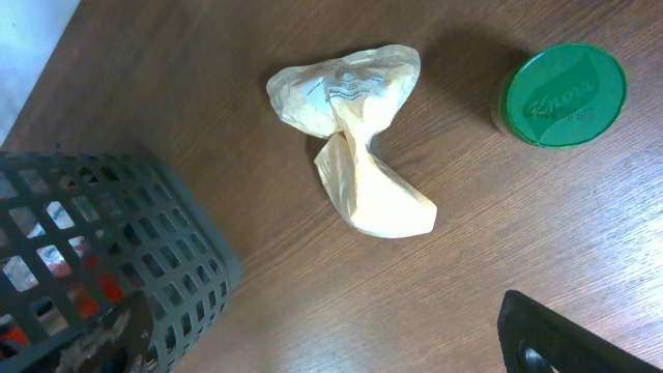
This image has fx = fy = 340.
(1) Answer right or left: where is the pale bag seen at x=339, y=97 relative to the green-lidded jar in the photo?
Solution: Left.
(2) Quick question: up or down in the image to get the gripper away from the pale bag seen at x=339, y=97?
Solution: Down.
